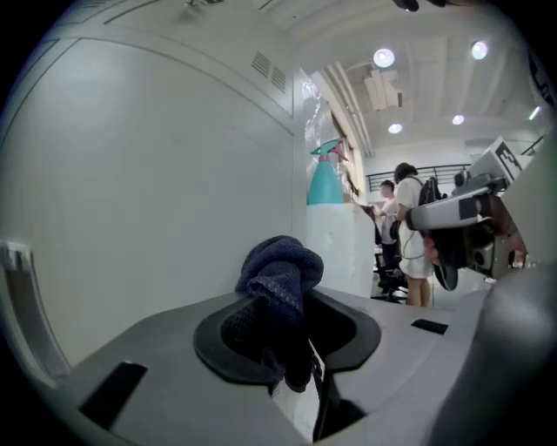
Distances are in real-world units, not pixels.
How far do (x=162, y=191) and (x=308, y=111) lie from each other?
533 millimetres

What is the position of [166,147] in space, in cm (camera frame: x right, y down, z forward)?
(-7.4, -4.8, 6.2)

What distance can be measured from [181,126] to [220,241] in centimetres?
8.9

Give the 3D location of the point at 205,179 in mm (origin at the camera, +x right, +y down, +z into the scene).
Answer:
(-53, -30, 84)

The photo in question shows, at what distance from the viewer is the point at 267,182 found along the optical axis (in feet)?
0.421

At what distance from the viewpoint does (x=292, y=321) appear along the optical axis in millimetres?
85

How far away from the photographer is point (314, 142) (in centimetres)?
40.1

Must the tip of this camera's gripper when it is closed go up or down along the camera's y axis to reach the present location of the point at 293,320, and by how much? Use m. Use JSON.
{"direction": "down", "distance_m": 0.020}

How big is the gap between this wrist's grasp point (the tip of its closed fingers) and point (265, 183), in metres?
0.096

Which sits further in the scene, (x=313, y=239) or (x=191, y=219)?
(x=313, y=239)

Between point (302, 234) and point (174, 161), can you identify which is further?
point (302, 234)

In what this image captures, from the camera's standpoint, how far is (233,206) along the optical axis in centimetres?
10.1

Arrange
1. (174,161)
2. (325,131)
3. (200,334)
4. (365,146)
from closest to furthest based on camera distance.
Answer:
(200,334) → (174,161) → (325,131) → (365,146)

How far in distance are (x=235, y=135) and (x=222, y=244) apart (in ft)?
0.307

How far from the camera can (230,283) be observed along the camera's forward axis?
3.74 inches

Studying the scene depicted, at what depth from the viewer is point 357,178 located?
4.593 m

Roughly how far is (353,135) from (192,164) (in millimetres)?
5604

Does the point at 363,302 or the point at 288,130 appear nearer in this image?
the point at 363,302

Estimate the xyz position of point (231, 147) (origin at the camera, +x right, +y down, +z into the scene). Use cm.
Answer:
(-4.1, -6.3, 9.8)

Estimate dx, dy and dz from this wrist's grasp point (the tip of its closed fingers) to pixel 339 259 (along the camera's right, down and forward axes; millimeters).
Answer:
(76, -1, 64)

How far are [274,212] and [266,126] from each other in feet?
0.321

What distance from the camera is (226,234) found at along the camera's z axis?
0.096 meters

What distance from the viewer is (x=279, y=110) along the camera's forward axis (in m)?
0.146

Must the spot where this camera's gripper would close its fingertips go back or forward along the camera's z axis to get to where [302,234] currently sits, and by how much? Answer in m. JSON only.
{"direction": "forward", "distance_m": 0.061}

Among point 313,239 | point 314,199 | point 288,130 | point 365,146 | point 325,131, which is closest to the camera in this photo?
point 288,130

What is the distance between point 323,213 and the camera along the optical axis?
19.3 centimetres

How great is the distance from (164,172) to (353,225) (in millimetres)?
204
